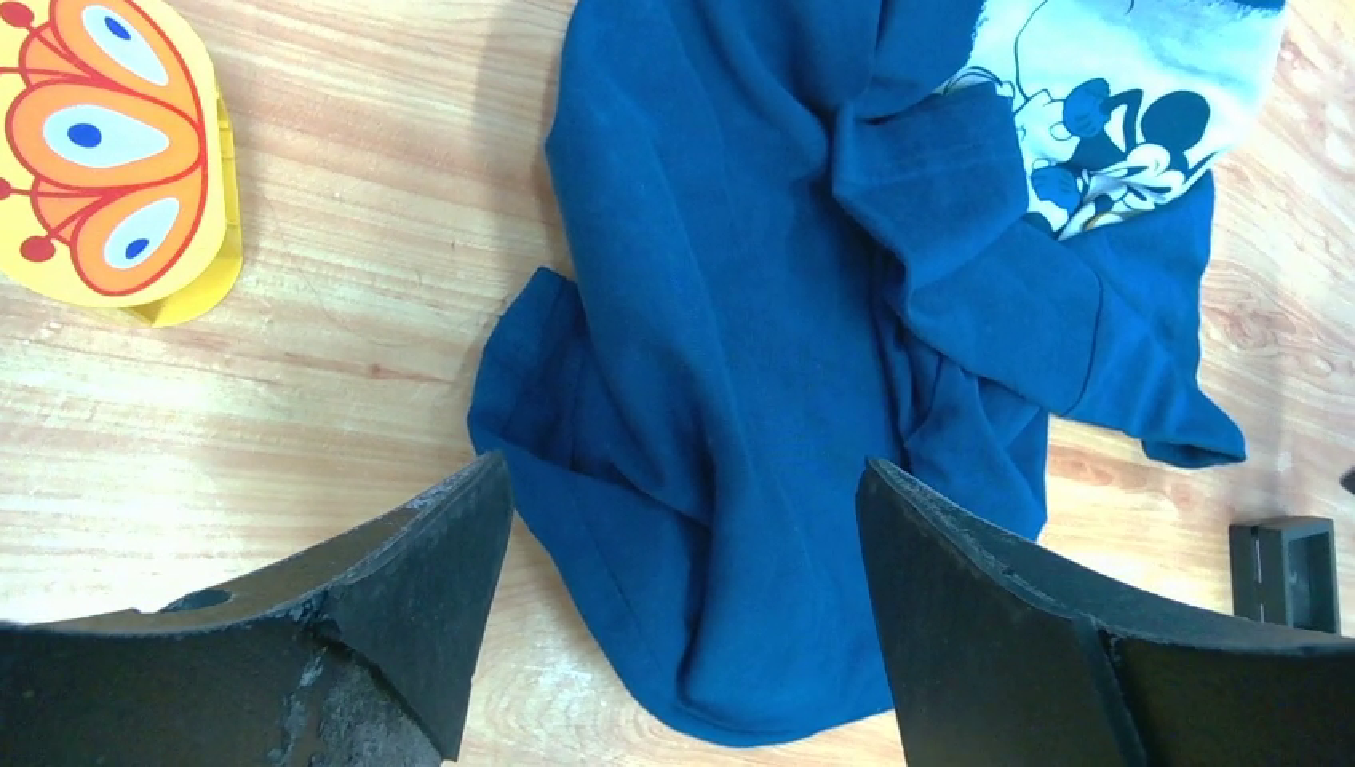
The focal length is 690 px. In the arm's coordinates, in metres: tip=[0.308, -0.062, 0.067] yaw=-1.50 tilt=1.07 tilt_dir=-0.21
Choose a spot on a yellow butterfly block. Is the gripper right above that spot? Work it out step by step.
Yellow butterfly block: at (120, 198)
Spot straight below the gripper: (625, 469)
Error right in the picture ~ -0.107 m
Error up in the picture ~ 0.050 m
Picture right, in the arm's axes = (cos(yaw), sin(yaw)) = (cos(-1.50), sin(-1.50)) = (0.071, -0.997)
Picture up, in the arm's axes = (-sin(yaw), cos(yaw)) = (0.997, 0.071)
Move = error right * picture right + error up * picture up = -0.107 * (0.071, -0.997) + 0.050 * (0.997, 0.071) = (0.042, 0.110) m
New position = tip + move = (0.308, -0.062) + (0.042, 0.110) = (0.350, 0.048) m
Length of the move = sqrt(0.042**2 + 0.110**2) = 0.118 m
Lined up (within 0.02 m)? 0.118 >= 0.02, so no
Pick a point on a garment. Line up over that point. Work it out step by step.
Garment: at (820, 312)
Spot straight below the gripper: (625, 469)
Error right in the picture ~ 0.073 m
Error up in the picture ~ 0.052 m
Picture right, in the arm's axes = (cos(yaw), sin(yaw)) = (cos(-1.50), sin(-1.50)) = (0.071, -0.997)
Picture up, in the arm's axes = (-sin(yaw), cos(yaw)) = (0.997, 0.071)
Move = error right * picture right + error up * picture up = 0.073 * (0.071, -0.997) + 0.052 * (0.997, 0.071) = (0.057, -0.069) m
New position = tip + move = (0.308, -0.062) + (0.057, -0.069) = (0.365, -0.131) m
Length of the move = sqrt(0.057**2 + (-0.069)**2) = 0.089 m
Lined up already (within 0.02 m)? 0.089 >= 0.02, so no
